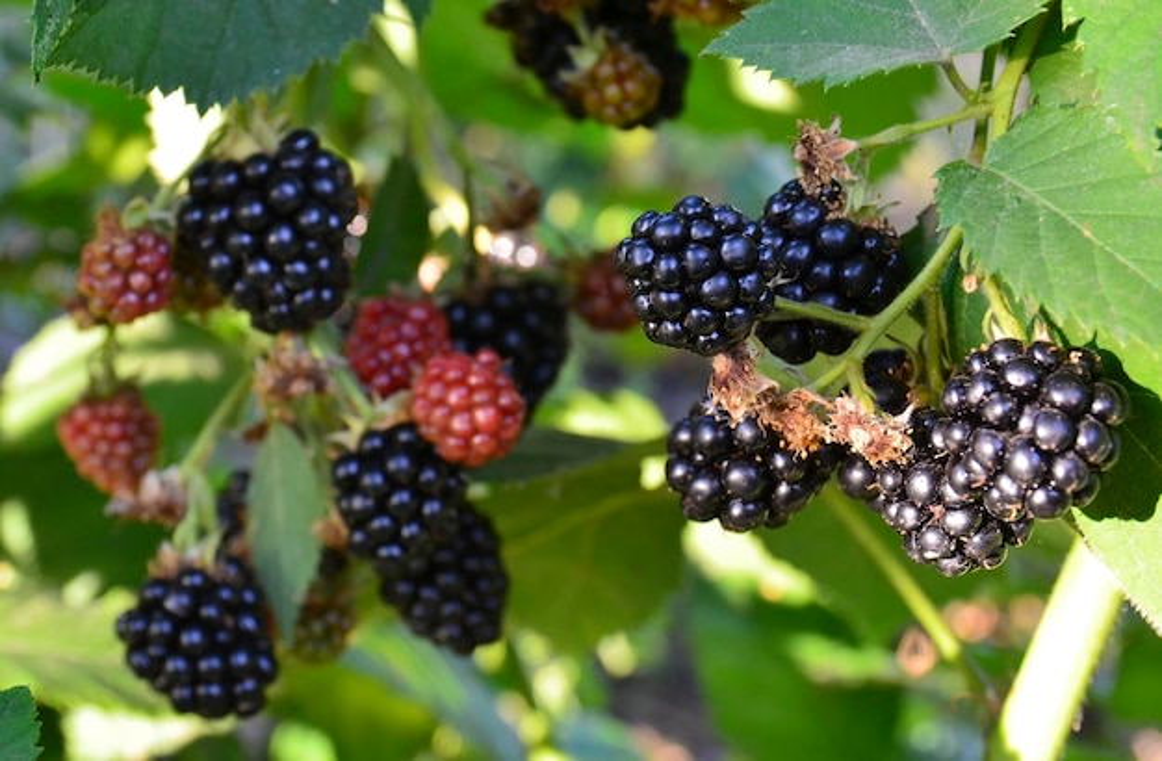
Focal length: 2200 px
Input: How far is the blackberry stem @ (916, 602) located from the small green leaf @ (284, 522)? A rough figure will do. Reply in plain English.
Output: A straight line from the blackberry stem @ (916, 602) to the small green leaf @ (284, 522) would be 98 millimeters long.
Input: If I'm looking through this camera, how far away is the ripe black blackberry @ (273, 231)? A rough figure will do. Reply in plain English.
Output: Along the camera's viewing axis, the ripe black blackberry @ (273, 231) is 275 millimeters out.
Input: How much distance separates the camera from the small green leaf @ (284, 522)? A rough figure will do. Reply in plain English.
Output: Relative to the camera, the small green leaf @ (284, 522) sits at a depth of 290 millimeters.
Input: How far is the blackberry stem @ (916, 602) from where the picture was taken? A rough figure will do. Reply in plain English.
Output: From where the picture was taken, the blackberry stem @ (916, 602) is about 328 millimeters away.
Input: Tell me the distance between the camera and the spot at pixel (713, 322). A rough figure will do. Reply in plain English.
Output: The spot at pixel (713, 322) lies at roughly 231 millimeters from the camera.
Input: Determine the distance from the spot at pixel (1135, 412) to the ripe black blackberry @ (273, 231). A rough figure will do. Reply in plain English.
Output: The ripe black blackberry @ (273, 231) lies at a distance from the spot at pixel (1135, 412) of about 108 millimeters.
